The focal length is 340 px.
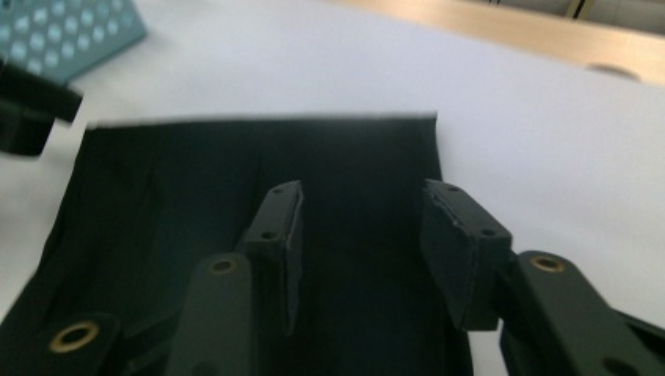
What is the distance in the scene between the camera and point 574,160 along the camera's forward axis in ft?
0.64

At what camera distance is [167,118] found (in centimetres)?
26.0

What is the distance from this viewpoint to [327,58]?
28.6 cm

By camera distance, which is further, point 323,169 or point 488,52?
point 488,52

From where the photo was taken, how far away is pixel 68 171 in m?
0.24

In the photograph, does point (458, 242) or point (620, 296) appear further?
point (620, 296)

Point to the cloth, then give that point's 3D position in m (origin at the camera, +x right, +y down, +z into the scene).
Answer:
(195, 180), at (-0.086, -0.004, 0.214)

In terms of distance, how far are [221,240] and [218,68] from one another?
0.575 ft

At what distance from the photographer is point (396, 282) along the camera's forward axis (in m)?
0.16

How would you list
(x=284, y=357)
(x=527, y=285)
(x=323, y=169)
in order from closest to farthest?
(x=527, y=285) → (x=284, y=357) → (x=323, y=169)

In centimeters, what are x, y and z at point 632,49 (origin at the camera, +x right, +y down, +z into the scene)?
(24.5, -11.2, 27.6)

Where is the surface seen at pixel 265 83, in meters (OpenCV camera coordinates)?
(-0.053, -0.084, 0.274)

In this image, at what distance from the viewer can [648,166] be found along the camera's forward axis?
187mm

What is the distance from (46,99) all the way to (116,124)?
2.16 inches

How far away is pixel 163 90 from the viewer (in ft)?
0.93

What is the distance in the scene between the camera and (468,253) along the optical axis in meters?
0.07

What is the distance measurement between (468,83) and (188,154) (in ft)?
0.67

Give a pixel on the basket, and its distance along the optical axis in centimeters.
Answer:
(71, 36), 29.2 centimeters

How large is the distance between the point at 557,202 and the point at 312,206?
0.13m
